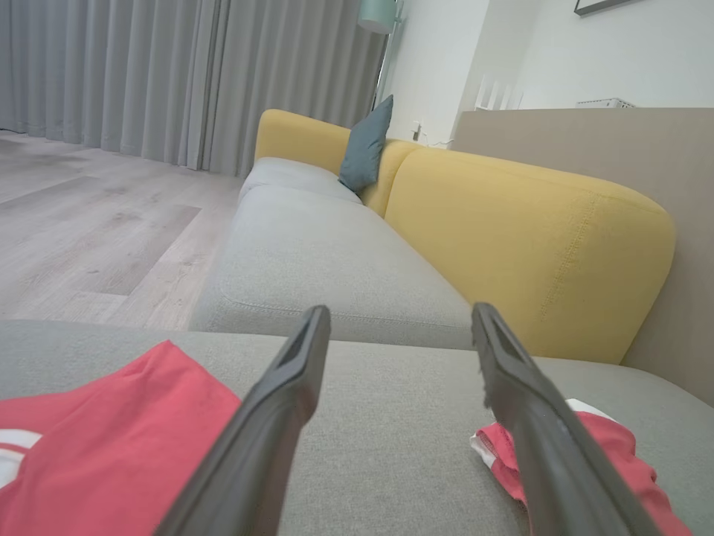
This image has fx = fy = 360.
The depth of the point at [100, 476] is 0.21 m.
The photo places the point at [61, 234] at a depth of 1.50 m.
The point at [413, 173] and the point at [100, 476] sit about 1.38 m from each other.
Of the point at [552, 152] and the point at [328, 79], the camera is closer to the point at [552, 152].
The camera is separated from the point at [413, 173] by 1.44 m.
The point at [403, 24] sits 3.04 m from the camera.
Straight-line distance, the point at [328, 79] to the point at [217, 122]: 1.07 m.
